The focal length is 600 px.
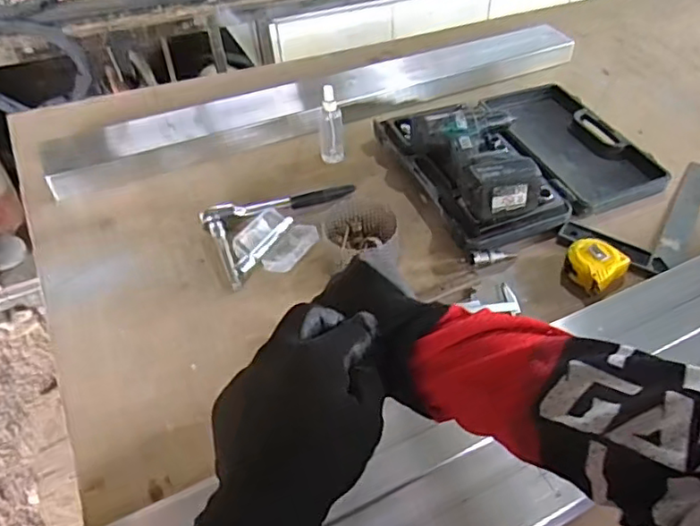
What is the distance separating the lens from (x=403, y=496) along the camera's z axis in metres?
0.83

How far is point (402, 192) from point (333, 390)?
2.369 ft

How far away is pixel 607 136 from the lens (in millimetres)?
1083

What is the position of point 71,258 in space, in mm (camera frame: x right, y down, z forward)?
(-399, -7, 946)

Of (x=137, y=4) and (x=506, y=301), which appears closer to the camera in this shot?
(x=506, y=301)

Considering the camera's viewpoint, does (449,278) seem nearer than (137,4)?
Yes

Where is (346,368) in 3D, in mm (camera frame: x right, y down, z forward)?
(0, 59, 341)

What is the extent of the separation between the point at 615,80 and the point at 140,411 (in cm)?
111.3

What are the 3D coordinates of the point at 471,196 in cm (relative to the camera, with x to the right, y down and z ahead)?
(18.1, -9.7, 85.9)

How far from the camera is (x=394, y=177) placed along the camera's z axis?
3.409ft

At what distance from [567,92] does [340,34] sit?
743mm

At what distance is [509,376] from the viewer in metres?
0.35

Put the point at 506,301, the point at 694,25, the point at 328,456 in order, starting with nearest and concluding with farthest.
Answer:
the point at 328,456 < the point at 506,301 < the point at 694,25

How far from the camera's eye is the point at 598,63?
1356mm

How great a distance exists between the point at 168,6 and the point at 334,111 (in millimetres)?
726

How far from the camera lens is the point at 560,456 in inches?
13.07

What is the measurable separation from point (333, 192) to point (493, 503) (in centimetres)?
52.9

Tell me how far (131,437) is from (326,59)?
92.7cm

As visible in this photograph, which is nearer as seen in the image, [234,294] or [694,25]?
[234,294]

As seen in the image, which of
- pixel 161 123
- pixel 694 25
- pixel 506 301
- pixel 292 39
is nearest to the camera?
pixel 506 301

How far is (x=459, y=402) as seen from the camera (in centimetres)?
36.6

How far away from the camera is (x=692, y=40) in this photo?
54.45 inches

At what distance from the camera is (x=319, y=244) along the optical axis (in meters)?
0.89
